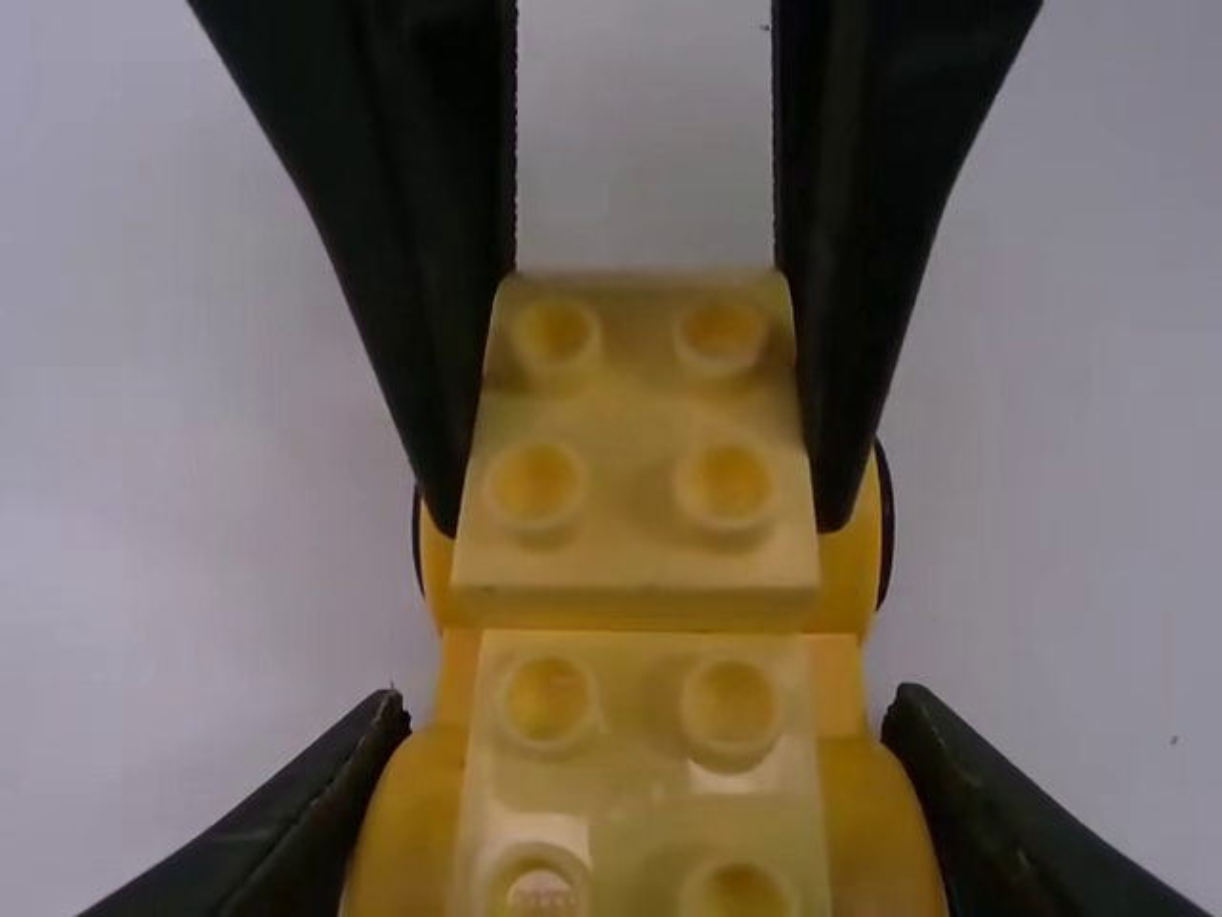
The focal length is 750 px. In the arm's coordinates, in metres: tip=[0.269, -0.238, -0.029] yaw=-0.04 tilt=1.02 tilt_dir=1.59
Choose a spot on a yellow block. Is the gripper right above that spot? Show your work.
Yellow block: at (638, 488)
Where the gripper would land: (631, 736)
Offset right in the picture ≈ 0.004 m
Offset up in the picture ≈ 0.014 m
Picture right, in the arm's axes = (cos(yaw), sin(yaw)) = (cos(-0.04), sin(-0.04)) = (0.999, -0.040)
Picture up, in the arm's axes = (-sin(yaw), cos(yaw)) = (0.040, 0.999)
Move = offset right · picture right + offset up · picture up = 0.004 · (0.999, -0.040) + 0.014 · (0.040, 0.999) = (0.005, 0.014) m
Target = tip + move = (0.269, -0.238) + (0.005, 0.014) = (0.274, -0.224) m
Length of the move = √(0.005² + 0.014²) = 0.015 m
Lined up (within 0.02 m)? 0.015 < 0.02, so yes
